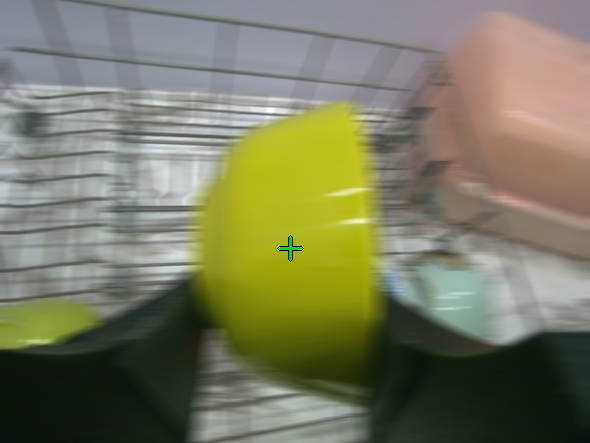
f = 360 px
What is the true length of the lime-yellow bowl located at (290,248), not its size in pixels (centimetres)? 8.6 cm.
